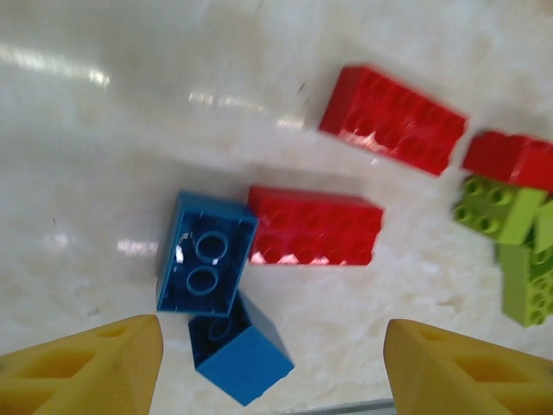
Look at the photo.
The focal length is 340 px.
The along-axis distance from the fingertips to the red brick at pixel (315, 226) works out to 65 millimeters.
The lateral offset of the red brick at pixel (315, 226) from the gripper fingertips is 19 millimeters to the right.
